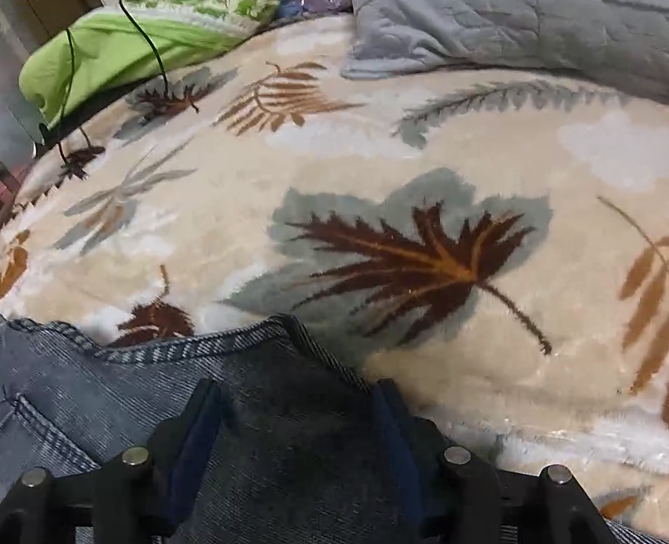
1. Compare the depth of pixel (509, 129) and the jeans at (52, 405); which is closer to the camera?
the jeans at (52, 405)
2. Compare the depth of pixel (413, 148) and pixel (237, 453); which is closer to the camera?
pixel (237, 453)
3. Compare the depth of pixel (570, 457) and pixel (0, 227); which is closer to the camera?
pixel (570, 457)
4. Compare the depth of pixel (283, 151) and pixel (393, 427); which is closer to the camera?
pixel (393, 427)
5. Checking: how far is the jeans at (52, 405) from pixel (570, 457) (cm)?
approximately 21.5 centimeters
